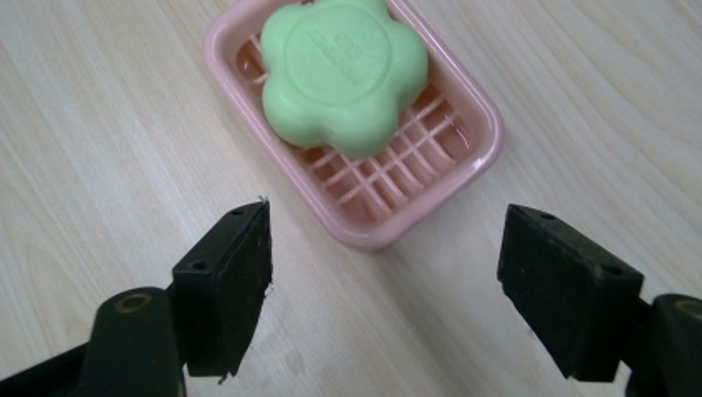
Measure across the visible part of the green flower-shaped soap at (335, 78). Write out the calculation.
Real size ≈ 5.9 cm
Edges: (269, 78), (426, 78)
Size in the image = 426 − 269 = 157 px
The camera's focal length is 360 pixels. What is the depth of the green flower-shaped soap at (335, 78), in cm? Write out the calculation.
Depth = focal length × real size / size in the image = 360 × 5.9 / 157 = 13.5 cm
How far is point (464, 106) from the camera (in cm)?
15.3
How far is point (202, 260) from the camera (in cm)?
6.9
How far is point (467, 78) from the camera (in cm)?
14.8
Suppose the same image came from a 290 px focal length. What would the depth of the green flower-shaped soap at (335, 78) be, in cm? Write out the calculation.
Depth = focal length × real size / size in the image = 290 × 5.9 / 157 = 10.9 cm
